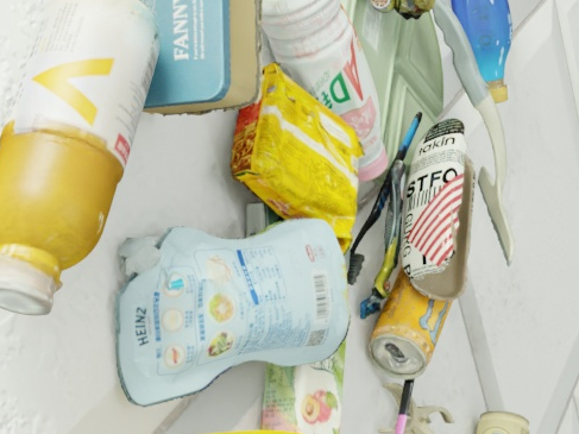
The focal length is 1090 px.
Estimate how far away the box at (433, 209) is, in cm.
99.9
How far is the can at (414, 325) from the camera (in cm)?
101.7
